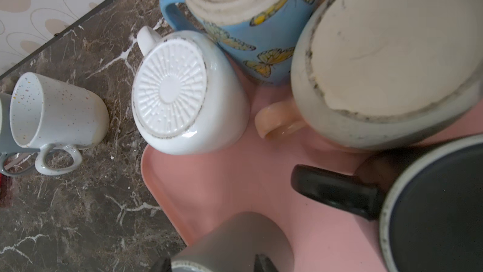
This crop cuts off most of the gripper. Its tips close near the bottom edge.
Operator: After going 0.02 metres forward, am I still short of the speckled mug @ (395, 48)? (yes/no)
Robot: Yes
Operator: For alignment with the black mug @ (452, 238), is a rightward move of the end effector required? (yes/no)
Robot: Yes
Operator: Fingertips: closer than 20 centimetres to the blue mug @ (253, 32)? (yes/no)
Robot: Yes
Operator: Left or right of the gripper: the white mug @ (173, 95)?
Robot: Left
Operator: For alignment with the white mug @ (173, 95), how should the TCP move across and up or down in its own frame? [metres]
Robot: 0.03 metres to the left; 0.05 metres up
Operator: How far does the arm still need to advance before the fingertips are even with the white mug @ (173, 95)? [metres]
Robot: About 0.10 metres
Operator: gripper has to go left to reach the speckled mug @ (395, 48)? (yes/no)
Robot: No
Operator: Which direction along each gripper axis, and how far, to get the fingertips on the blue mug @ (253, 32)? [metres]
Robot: 0.03 metres to the right; 0.09 metres up; 0.07 metres forward
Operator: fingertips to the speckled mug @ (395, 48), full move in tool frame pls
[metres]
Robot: 0.08 metres to the right; 0.08 metres up; 0.04 metres forward
